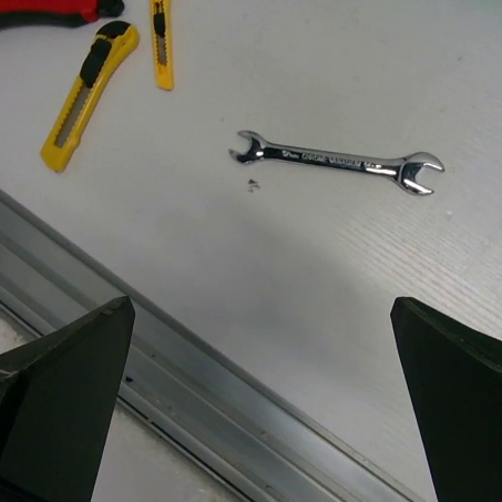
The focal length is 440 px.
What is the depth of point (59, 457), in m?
0.097
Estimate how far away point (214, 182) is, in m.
0.323
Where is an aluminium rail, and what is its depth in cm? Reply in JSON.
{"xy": [184, 380], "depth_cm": 32.7}
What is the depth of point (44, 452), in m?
0.091
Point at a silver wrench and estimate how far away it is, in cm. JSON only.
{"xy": [338, 161], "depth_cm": 30.8}
